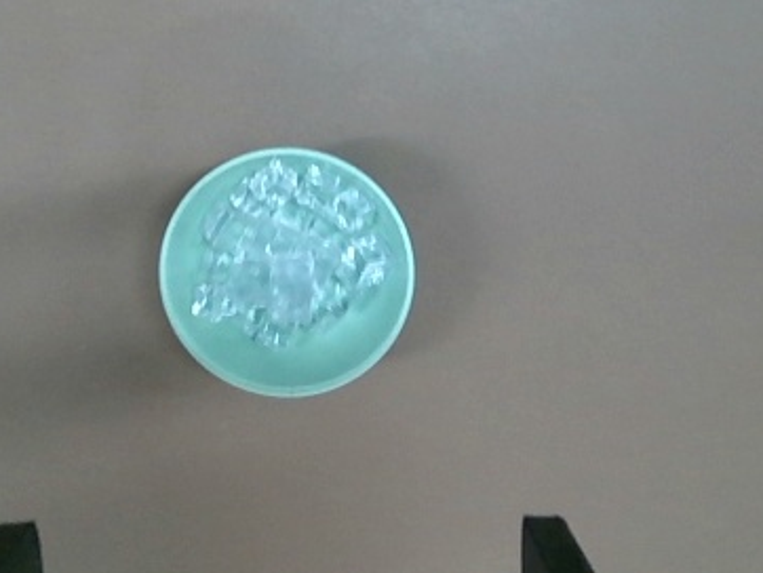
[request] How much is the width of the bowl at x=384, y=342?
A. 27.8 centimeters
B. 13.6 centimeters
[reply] B
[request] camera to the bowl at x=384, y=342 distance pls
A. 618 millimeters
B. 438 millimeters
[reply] B
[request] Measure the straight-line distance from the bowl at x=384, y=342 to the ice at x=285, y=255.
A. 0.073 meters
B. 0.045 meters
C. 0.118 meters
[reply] A
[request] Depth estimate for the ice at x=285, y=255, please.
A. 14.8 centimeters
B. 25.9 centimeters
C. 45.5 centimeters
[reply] C
